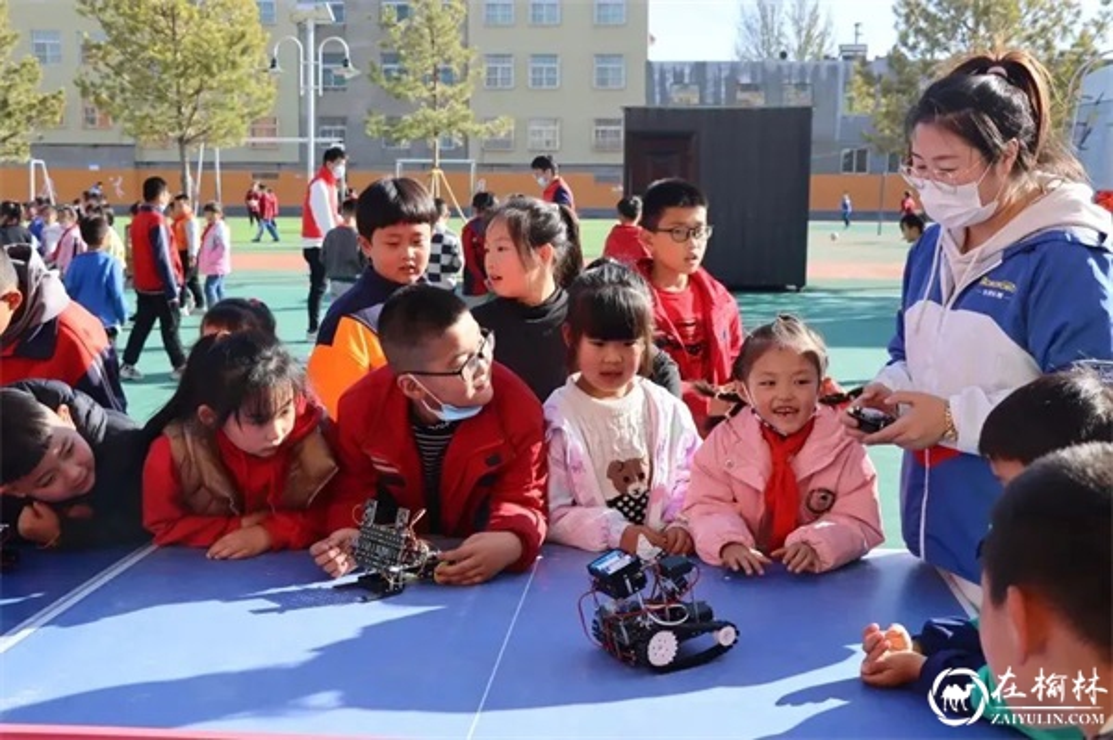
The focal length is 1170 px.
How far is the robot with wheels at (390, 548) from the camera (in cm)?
260.2
